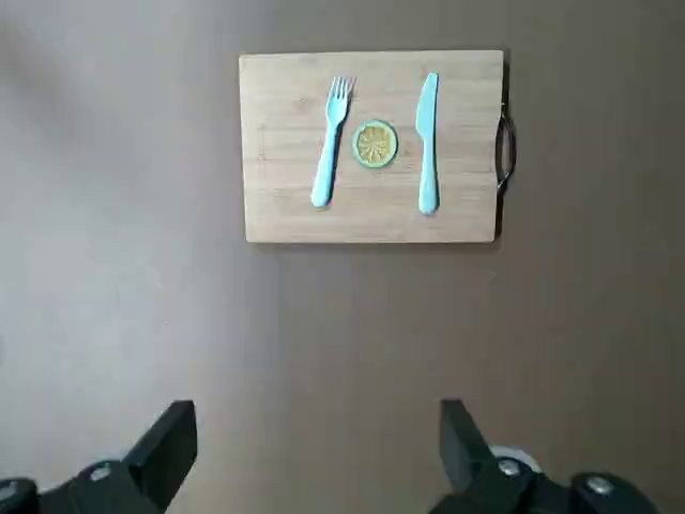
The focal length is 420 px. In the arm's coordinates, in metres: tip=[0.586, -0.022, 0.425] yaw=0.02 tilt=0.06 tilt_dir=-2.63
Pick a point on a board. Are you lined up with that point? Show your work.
Board: pixel (375, 220)
Where the gripper would land: (354, 254)
Gap right in the picture ≈ 0.028 m
Gap up in the picture ≈ 0.047 m
Picture right, in the arm's axes = (cos(yaw), sin(yaw)) = (cos(0.02), sin(0.02)) = (1.000, 0.020)
Picture up, in the arm's axes = (-sin(yaw), cos(yaw)) = (-0.020, 1.000)
Move = gap right × picture right + gap up × picture up = 0.028 × (1.000, 0.020) + 0.047 × (-0.020, 1.000) = (0.027, 0.048) m
Goal = tip + move = (0.586, -0.022) + (0.027, 0.048) = (0.613, 0.026) m
Length of the move = √(0.027² + 0.048²) = 0.055 m
Lined up (within 0.02 m)? 0.055 ≥ 0.02, so no
